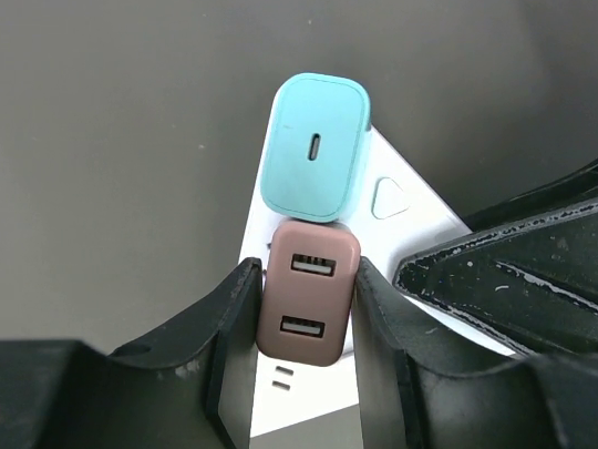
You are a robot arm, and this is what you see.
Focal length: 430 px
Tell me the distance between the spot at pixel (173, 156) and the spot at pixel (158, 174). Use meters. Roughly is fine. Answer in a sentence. The distance of the spot at pixel (173, 156) from the spot at pixel (158, 174) is about 0.01 meters.
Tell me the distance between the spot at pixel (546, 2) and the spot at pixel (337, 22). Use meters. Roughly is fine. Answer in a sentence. The distance of the spot at pixel (546, 2) from the spot at pixel (337, 22) is about 0.10 meters.
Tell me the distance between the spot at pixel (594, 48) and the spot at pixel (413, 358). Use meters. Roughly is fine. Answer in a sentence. The distance of the spot at pixel (594, 48) from the spot at pixel (413, 358) is about 0.20 meters.
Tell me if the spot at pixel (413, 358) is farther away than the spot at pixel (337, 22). no
